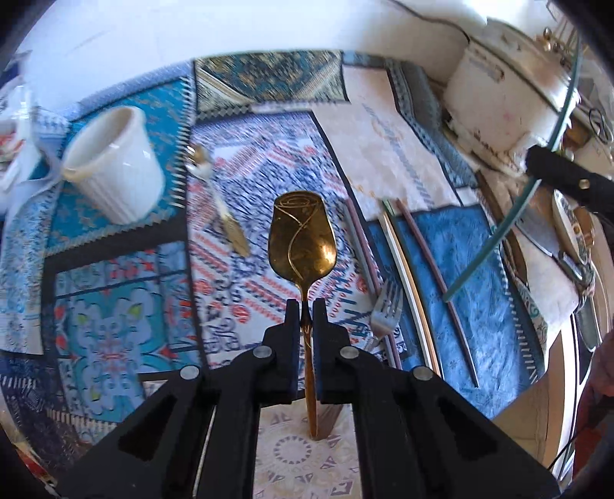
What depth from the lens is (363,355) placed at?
0.077m

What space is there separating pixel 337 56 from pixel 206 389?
44.4 cm

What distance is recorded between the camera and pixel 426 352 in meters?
0.184

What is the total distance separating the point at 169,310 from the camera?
0.558ft

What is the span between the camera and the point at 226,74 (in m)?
0.274

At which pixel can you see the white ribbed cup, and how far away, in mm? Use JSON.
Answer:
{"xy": [115, 169], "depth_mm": 134}

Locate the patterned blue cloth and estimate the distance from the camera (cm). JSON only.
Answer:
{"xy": [115, 315], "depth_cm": 15.6}

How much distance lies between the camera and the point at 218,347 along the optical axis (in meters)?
0.166

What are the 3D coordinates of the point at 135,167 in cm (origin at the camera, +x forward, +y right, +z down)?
(15.6, -15.0, -7.0)

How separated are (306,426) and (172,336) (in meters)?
0.131

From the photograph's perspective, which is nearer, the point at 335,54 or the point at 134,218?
the point at 134,218

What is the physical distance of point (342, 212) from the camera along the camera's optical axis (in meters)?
0.235

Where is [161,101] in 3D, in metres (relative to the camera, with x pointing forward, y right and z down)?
(0.262, -0.228, -0.228)

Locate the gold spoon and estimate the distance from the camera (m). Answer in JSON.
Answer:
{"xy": [302, 234], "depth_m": 0.115}

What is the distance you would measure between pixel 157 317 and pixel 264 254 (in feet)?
0.371

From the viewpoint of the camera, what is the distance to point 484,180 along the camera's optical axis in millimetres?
292

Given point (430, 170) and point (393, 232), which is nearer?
point (393, 232)

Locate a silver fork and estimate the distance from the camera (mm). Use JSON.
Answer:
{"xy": [386, 313], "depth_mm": 196}

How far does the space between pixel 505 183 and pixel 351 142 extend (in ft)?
0.987

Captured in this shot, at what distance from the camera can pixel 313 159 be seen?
0.260 meters

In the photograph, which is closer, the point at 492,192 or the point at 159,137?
the point at 159,137
